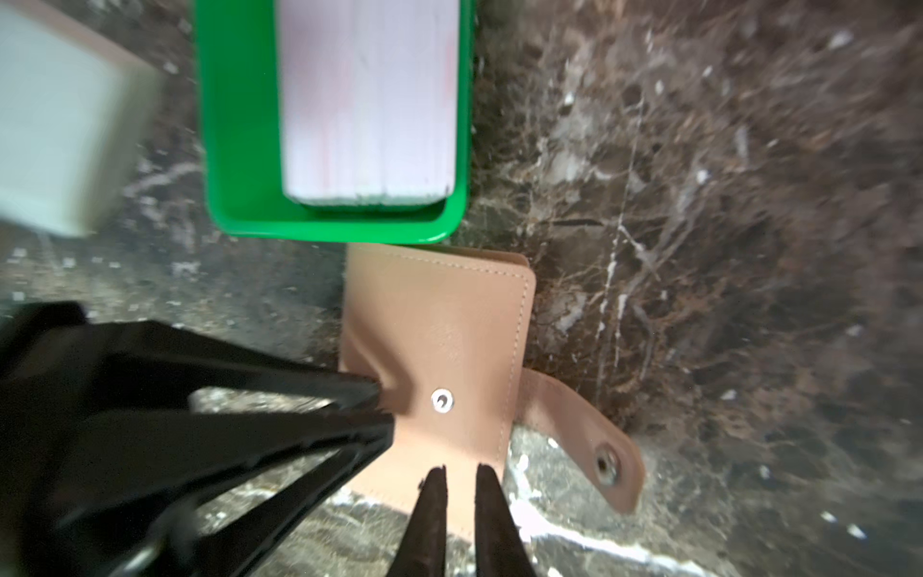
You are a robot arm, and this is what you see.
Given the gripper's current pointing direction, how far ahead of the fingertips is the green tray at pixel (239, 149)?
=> 6.1 cm
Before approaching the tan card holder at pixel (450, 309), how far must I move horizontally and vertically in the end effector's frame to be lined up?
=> left by 0.4 cm, then up by 2.9 cm
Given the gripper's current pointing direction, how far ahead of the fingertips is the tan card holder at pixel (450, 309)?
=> 4.5 cm
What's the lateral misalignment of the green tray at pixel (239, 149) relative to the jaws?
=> left by 7.8 cm
